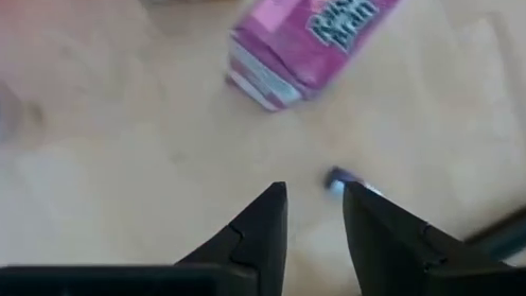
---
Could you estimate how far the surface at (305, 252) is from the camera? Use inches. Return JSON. {"value_in": 10.2}
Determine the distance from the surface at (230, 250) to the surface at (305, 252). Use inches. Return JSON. {"value_in": 8.2}
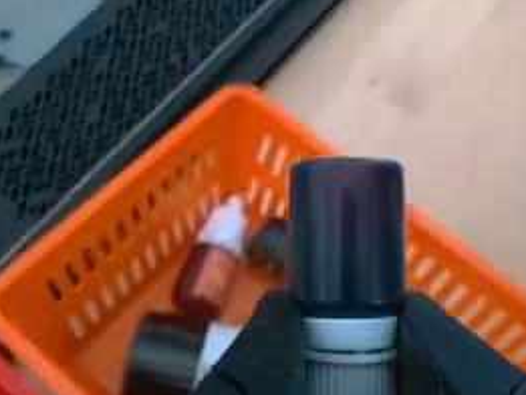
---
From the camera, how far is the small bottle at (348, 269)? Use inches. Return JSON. {"value_in": 3.7}
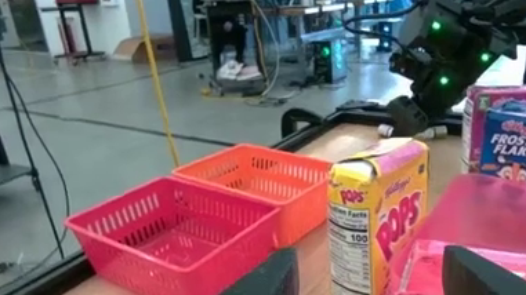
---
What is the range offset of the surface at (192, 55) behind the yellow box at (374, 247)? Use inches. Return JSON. {"value_in": 199.5}
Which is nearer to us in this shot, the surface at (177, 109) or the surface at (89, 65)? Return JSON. {"value": "surface at (177, 109)"}
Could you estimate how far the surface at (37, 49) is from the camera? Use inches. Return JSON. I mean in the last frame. {"value_in": 228.8}
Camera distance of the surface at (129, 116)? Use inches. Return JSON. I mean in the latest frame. {"value_in": 155.0}
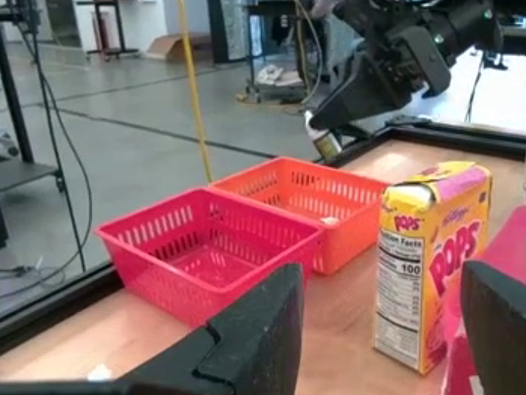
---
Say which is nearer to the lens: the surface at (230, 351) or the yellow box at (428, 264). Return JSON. {"value": "surface at (230, 351)"}
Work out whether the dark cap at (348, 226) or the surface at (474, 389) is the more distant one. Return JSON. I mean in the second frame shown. {"value": "dark cap at (348, 226)"}
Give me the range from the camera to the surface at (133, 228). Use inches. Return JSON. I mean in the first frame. {"value_in": 9.9}
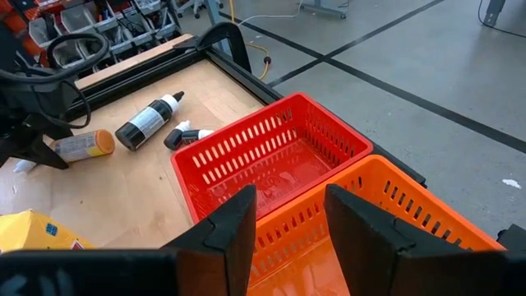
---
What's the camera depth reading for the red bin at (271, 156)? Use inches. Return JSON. {"value_in": 11.9}
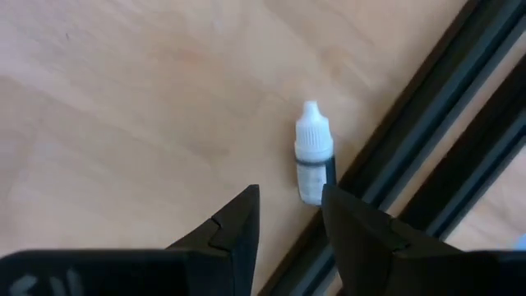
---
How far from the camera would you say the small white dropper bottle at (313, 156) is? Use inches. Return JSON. {"value_in": 4.9}
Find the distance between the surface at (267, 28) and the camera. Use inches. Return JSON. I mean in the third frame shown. {"value_in": 171.7}
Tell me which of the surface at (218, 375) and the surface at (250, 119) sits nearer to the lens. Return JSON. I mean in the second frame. {"value": "surface at (218, 375)"}
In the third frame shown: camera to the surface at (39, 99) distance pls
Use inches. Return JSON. {"value_in": 185.4}
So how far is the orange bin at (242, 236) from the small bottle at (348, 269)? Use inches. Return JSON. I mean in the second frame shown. {"value_in": 6.0}
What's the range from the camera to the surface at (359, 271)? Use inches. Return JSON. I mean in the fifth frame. {"value_in": 3.0}
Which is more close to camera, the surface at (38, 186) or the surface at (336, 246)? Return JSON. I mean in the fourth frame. {"value": "surface at (336, 246)"}
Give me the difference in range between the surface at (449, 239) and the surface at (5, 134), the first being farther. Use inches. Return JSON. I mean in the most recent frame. {"value_in": 3.9}
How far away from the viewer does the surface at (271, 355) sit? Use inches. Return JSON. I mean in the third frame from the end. {"value_in": 3.0}
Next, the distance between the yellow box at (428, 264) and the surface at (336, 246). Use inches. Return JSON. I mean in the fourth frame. {"value_in": 5.2}
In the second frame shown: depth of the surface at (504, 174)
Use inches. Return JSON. {"value_in": 11.3}
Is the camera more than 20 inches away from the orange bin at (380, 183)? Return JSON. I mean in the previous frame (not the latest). {"value": false}
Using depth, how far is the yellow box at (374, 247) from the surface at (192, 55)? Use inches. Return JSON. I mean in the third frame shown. {"value_in": 206.8}
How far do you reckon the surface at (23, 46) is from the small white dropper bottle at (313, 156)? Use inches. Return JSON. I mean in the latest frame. {"value_in": 4.7}
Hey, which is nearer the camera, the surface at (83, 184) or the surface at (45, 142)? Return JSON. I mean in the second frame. {"value": "surface at (83, 184)"}
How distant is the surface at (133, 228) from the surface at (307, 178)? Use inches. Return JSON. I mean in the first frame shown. {"value_in": 5.1}
